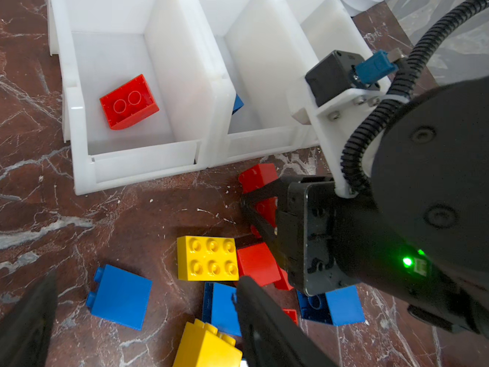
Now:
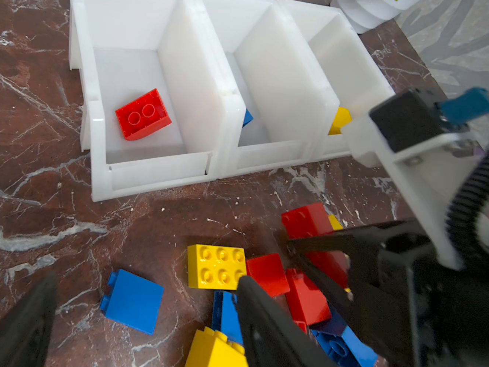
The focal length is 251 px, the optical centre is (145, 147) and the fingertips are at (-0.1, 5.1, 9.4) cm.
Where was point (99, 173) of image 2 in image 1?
[82, 165]
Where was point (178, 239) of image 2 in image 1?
[167, 230]
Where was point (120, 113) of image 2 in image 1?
[105, 101]
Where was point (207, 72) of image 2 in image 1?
[195, 55]
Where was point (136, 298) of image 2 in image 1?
[124, 294]
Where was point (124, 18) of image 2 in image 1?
out of view
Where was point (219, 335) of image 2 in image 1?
[210, 327]
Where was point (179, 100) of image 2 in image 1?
[167, 86]
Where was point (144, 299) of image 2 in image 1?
[132, 294]
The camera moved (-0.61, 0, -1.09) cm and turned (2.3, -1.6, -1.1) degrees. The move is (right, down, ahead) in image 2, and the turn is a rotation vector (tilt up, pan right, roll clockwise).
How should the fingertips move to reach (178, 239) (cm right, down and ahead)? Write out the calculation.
In image 1: (167, 230)
Lens distortion: small
With the camera's turn undone = (167, 230) rotated by (-2.3, 1.6, 1.1) degrees = (173, 242)
Shift in x = 173 − 178 = -5 px, too small to triangulate
Estimated depth ≈ 23.4 cm
Right of the camera ≈ 3.0 cm
Down from the camera ≈ 8.0 cm
Offset = (right, down, depth) − fingertips = (3.0, 8.0, 23.4) − (-0.1, 5.1, 9.4) = (3.1, 2.9, 14.0) cm
Between the fingers? no
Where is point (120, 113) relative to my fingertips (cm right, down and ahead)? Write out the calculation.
In image 1: (105, 101)
Lens distortion: small
With the camera's turn undone = (105, 101) rotated by (-2.3, 1.6, 1.1) degrees = (113, 111)
Shift in x = 113 − 120 = -7 px, too small to triangulate
Estimated depth ≈ 25.5 cm
Right of the camera ≈ -2.6 cm
Down from the camera ≈ -3.3 cm
Offset = (right, down, depth) − fingertips = (-2.6, -3.3, 25.5) − (-0.1, 5.1, 9.4) = (-2.5, -8.4, 16.1) cm
Between the fingers? no
